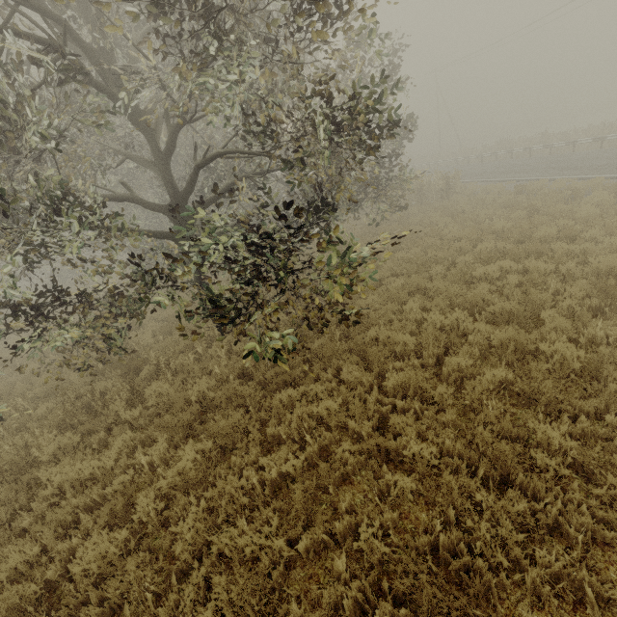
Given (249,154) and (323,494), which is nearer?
(323,494)

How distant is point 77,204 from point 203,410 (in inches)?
183

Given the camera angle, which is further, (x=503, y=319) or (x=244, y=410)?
(x=503, y=319)

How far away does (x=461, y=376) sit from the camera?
5664mm

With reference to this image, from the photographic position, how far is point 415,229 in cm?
1457

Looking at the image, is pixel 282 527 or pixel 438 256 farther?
pixel 438 256

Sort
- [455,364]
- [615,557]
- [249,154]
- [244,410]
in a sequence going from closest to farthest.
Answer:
[615,557] → [455,364] → [244,410] → [249,154]

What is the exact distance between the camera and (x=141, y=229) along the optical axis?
778cm

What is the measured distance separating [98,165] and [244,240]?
603 cm

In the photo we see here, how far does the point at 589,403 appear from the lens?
4477 mm

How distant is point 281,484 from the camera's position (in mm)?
4793

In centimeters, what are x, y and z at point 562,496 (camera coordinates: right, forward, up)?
(286, 348, -211)

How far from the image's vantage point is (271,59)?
500 cm

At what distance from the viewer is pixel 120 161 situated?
831cm

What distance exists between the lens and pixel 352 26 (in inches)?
192

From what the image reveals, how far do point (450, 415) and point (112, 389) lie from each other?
763 cm

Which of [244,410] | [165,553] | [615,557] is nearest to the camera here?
[615,557]

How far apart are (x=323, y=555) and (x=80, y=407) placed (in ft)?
23.1

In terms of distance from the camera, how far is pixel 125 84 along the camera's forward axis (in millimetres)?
5488

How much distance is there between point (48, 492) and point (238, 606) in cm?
420

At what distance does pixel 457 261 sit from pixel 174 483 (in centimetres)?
955
